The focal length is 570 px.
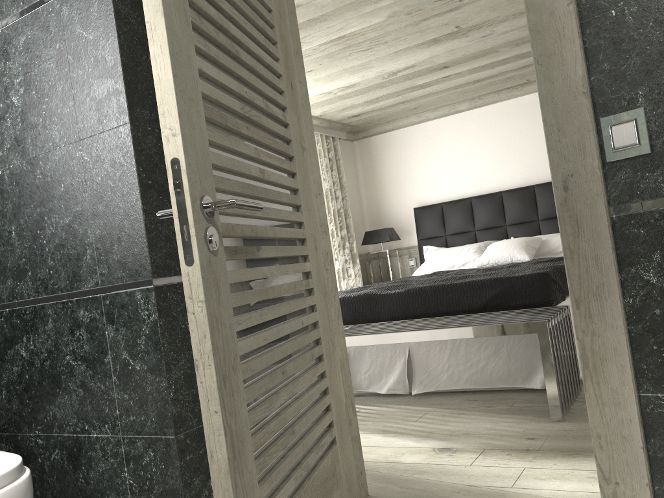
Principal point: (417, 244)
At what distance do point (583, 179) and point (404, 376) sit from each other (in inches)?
112

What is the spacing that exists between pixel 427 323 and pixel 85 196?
225 centimetres

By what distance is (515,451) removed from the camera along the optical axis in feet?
9.08

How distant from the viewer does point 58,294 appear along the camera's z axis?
2.21 metres

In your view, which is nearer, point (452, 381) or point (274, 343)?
point (274, 343)

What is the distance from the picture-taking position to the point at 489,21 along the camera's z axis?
14.9ft

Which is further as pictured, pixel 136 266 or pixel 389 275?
pixel 389 275

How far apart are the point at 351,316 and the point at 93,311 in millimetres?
2450

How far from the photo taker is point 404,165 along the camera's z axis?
24.5ft

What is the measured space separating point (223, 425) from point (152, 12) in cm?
103

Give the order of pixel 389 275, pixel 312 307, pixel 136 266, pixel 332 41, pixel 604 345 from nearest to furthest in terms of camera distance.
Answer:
1. pixel 604 345
2. pixel 136 266
3. pixel 312 307
4. pixel 332 41
5. pixel 389 275

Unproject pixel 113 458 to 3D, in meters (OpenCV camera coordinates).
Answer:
(-1.13, 0.80, 2.11)

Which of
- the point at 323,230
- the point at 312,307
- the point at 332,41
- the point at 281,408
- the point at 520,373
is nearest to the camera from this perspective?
the point at 281,408

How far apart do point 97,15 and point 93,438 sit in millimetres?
1561

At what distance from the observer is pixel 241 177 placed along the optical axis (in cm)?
176

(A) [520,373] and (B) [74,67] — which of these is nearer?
(B) [74,67]

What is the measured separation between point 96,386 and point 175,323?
444 millimetres

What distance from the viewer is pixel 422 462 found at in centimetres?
281

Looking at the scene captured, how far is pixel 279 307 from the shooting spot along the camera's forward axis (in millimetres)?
1852

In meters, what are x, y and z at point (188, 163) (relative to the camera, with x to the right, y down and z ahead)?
(-0.57, -0.20, 1.41)

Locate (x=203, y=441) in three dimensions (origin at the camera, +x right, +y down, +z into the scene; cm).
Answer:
(-78, 71, 206)

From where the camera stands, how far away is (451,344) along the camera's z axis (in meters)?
4.06

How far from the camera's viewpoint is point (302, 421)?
6.25 feet
